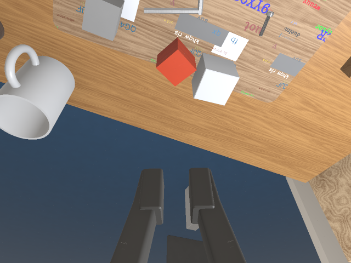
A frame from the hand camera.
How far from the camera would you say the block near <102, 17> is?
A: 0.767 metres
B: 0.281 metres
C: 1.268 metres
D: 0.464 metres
B
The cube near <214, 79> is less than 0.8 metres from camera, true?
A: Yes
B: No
A
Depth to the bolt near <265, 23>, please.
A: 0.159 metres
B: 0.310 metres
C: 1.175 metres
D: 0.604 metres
B
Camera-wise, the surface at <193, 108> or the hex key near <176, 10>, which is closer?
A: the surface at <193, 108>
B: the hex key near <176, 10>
B
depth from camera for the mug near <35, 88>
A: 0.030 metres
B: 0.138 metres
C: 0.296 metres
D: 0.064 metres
C
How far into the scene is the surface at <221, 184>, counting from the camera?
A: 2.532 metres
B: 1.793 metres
B
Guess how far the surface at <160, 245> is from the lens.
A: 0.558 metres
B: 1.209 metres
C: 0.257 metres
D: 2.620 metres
D
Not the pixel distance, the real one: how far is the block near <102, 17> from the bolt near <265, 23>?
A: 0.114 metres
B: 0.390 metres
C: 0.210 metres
C
